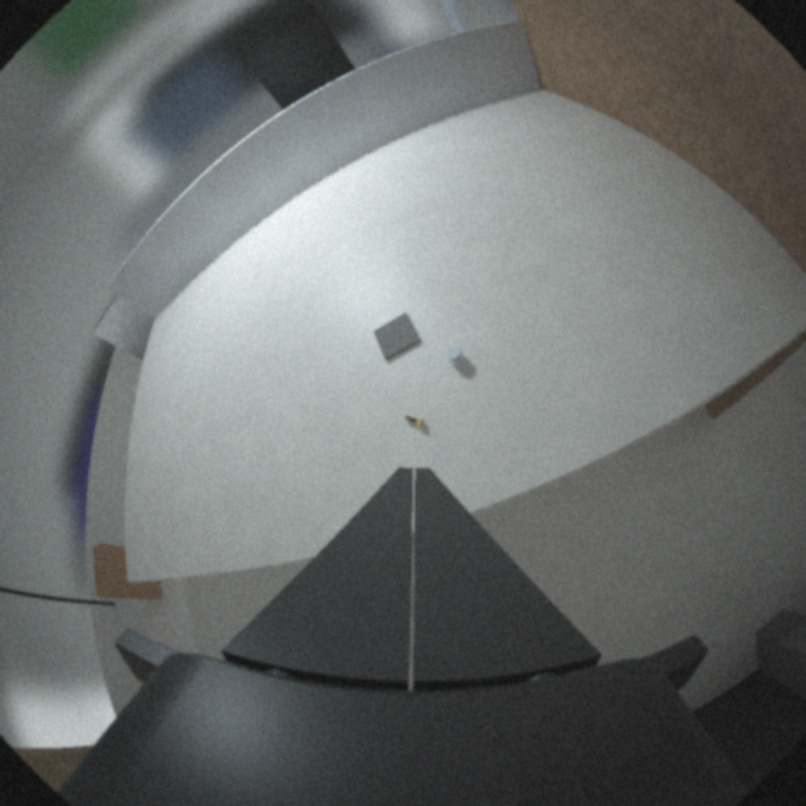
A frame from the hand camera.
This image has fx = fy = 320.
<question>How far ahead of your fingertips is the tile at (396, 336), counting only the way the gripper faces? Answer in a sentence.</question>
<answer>The remaining forward travel before the fingers are even with the tile at (396, 336) is 35.9 cm.</answer>
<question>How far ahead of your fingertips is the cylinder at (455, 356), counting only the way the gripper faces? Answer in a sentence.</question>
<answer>The remaining forward travel before the fingers are even with the cylinder at (455, 356) is 28.7 cm.</answer>
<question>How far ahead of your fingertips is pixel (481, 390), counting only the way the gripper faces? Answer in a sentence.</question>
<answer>The remaining forward travel before the fingers are even with pixel (481, 390) is 27.4 cm.</answer>
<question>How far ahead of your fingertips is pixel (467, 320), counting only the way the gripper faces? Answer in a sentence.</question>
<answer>The remaining forward travel before the fingers are even with pixel (467, 320) is 33.1 cm.</answer>
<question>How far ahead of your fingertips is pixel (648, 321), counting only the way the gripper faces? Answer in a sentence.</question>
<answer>The remaining forward travel before the fingers are even with pixel (648, 321) is 22.2 cm.</answer>
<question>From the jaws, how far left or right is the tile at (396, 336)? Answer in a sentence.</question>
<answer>For the fingers to line up with the tile at (396, 336), the hand should shift 2.8 cm to the left.</answer>
